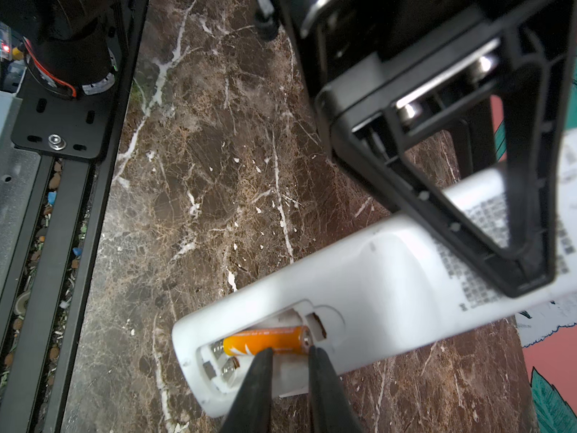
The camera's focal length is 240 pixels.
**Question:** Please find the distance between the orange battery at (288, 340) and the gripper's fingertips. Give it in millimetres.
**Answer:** 8 mm

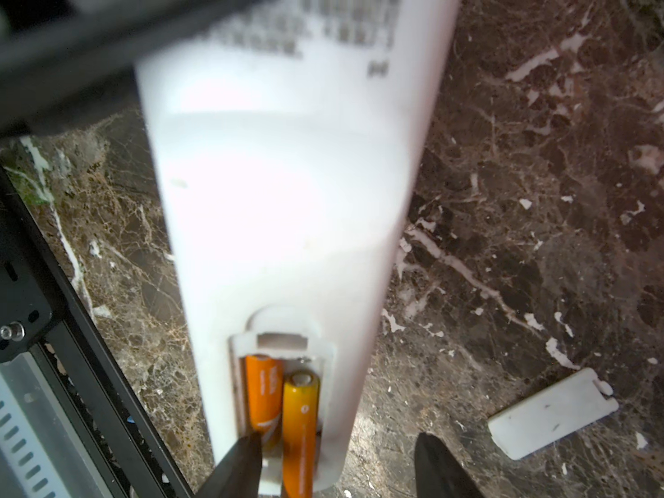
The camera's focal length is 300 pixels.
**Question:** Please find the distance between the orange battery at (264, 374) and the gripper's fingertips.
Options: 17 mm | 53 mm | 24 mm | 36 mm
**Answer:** 36 mm

